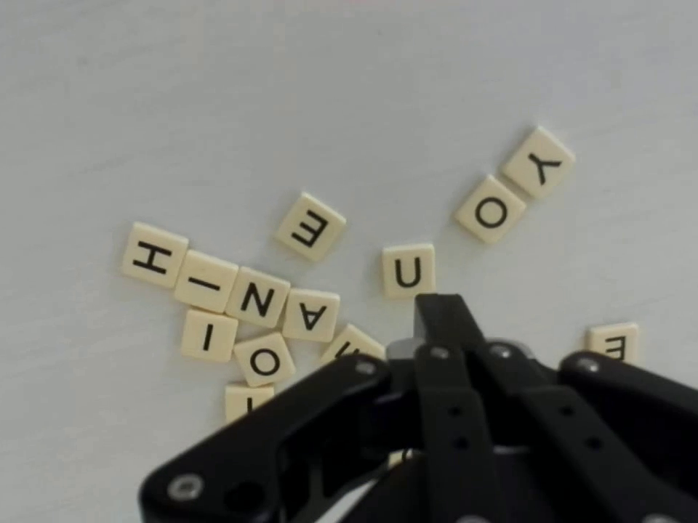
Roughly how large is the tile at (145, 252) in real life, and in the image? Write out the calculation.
Physical size ~ 1.8 cm
Endpoints: (126, 246), (179, 264)
Size in pixels = sqrt((179 - 126)**2 + (264 - 246)**2) = 56 px
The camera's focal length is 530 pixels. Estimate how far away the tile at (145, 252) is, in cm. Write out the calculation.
Distance = focal length * physical size / size in pixels = 530 * 1.8 / 56 = 17.0 cm
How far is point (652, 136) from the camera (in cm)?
18.1
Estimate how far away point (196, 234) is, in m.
0.180
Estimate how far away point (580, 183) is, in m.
0.185
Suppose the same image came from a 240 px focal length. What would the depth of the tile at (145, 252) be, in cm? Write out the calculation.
Distance = focal length * physical size / size in pixels = 240 * 1.8 / 56 = 7.7 cm
